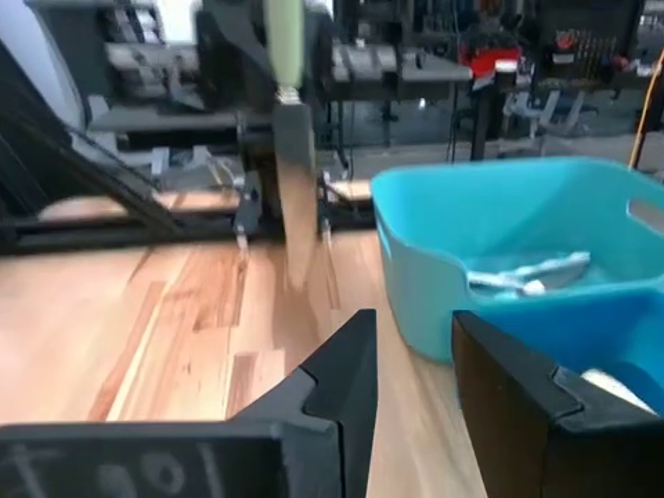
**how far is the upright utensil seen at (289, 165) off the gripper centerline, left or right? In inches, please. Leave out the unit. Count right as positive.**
-2.2

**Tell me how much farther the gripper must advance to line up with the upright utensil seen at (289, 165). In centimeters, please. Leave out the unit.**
13.6

